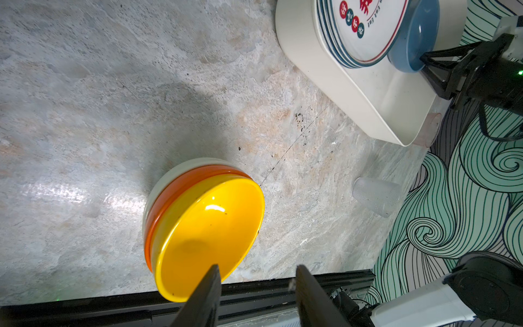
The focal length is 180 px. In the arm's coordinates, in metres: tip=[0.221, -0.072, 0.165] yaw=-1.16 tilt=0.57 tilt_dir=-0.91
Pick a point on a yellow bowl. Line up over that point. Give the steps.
Yellow bowl: at (209, 234)
Spot straight below the gripper: (185, 174)
Gap right in the image ≈ 0.008 m
Gap up in the image ≈ -0.051 m
Image right, in the arm's axes = (cos(yaw), sin(yaw)) = (cos(-1.16), sin(-1.16)) = (0.399, -0.917)
Image up, in the arm's axes = (-sin(yaw), cos(yaw)) = (0.917, 0.399)
Move = gap right × image right + gap up × image up = 0.008 × (0.399, -0.917) + (-0.051) × (0.917, 0.399) = (-0.044, -0.028) m
Goal = tip + move = (0.221, -0.072) + (-0.044, -0.028) = (0.177, -0.100) m
Distance to move = √((-0.044)² + (-0.028)²) = 0.052 m
Lined up already (within 0.02 m)? 0.052 ≥ 0.02, so no
